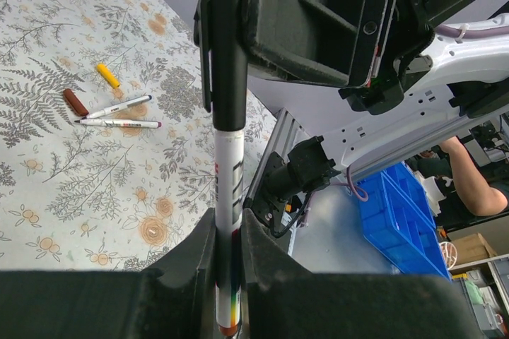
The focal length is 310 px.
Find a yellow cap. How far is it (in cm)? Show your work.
Pixel: (102, 68)
Edges: (98, 64), (117, 87)
Size in pixels = √((117 - 98)² + (87 - 64)²) = 30 px
Real size ≈ 4.4 cm
Depth = focal length × real size / size in pixels = 310 × 4.4 / 30 = 45.5 cm
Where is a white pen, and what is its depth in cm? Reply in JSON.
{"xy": [145, 98], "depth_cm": 50.2}
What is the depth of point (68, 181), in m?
0.359
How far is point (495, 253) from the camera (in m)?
3.524
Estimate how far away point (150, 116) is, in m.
0.497
